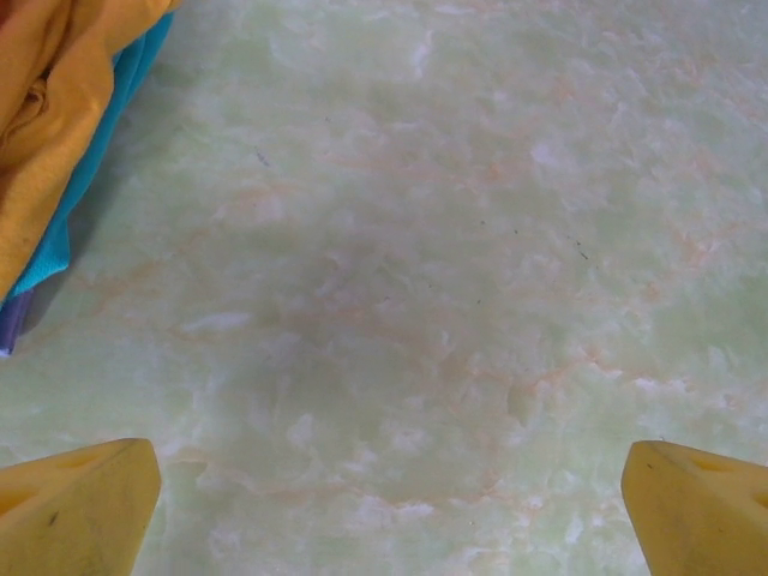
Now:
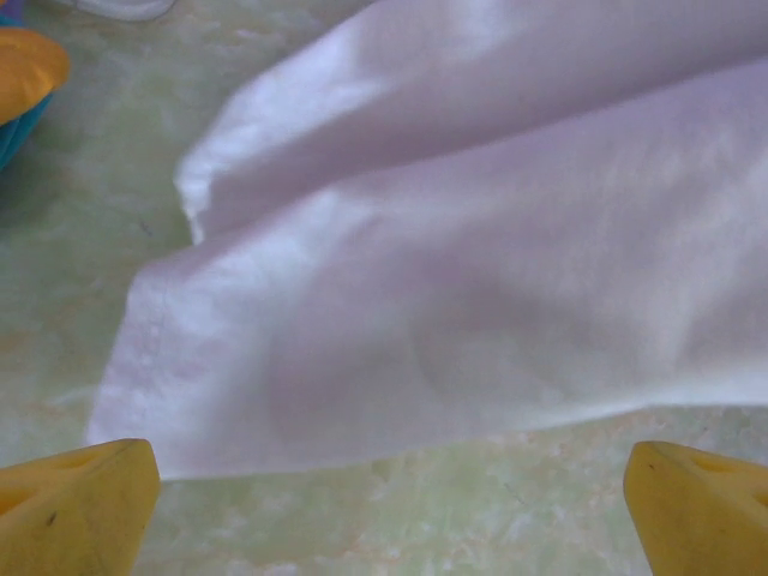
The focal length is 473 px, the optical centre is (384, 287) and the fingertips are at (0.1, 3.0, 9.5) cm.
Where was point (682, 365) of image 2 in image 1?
out of view
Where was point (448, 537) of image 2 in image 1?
[596, 490]
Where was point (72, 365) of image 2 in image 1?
[201, 291]
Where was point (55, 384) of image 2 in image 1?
[187, 311]
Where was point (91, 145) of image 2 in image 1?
[208, 79]
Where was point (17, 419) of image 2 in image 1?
[156, 343]
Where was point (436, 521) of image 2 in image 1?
[581, 472]
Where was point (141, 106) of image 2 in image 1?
[251, 37]
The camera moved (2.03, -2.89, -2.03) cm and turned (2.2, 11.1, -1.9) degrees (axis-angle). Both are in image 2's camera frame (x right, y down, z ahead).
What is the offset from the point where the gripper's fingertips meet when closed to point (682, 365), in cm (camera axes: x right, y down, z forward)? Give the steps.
In image 1: out of view, so can't triangulate
Estimated depth ≈ 14.0 cm
Right of the camera = (x - centre x) × depth / focal length = (682 - 384) × 14.0 / 473 = 8.8 cm
Down from the camera = (y - centre y) × depth / focal length = (365 - 287) × 14.0 / 473 = 2.3 cm
Offset = (right, down, depth) - fingertips = (8.8, 2.3, 14.0) - (0.1, 3.0, 9.5) = (8.7, -0.7, 4.5) cm
Between the fingers? no
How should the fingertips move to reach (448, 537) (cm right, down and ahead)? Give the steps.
In image 1: (596, 490)
Lens distortion: small
With the camera's turn undone = (596, 490) rotated by (-2.2, -11.1, 1.9) degrees = (490, 503)
Shift in x = 490 - 448 = 42 px
Pixels from centre = 490 - 384 = 106 px
Depth = (focal length × move right - pixels from centre × move ahead) / shift = (473 × 2.03 - 106 × (-2.03)) / 42 = (960.19 - (-215.18)) / 42 = 1175.37 / 42 = 28.0 cm
Right of the camera = (x - centre x) × depth / focal length = (448 - 384) × 28.0 / 473 = 3.8 cm
Down from the camera = (y - centre y) × depth / focal length = (537 - 287) × 28.0 / 473 = 14.8 cm
Offset = (right, down, depth) - fingertips = (3.8, 14.8, 28.0) - (0.1, 3.0, 9.5) = (3.7, 11.8, 18.5) cm
Between the fingers? no
